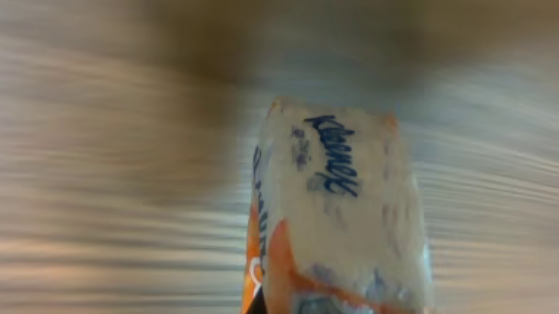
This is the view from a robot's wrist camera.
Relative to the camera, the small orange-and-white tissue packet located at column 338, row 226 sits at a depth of 7 centimetres.
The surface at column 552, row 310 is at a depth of 28 centimetres.
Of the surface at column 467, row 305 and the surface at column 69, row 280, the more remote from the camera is the surface at column 467, row 305.
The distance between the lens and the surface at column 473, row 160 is 17 centimetres.
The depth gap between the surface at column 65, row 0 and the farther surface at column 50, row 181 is 2 centimetres.
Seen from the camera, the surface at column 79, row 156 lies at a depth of 11 centimetres.
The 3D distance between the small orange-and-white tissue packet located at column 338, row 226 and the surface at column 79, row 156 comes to 7 centimetres.
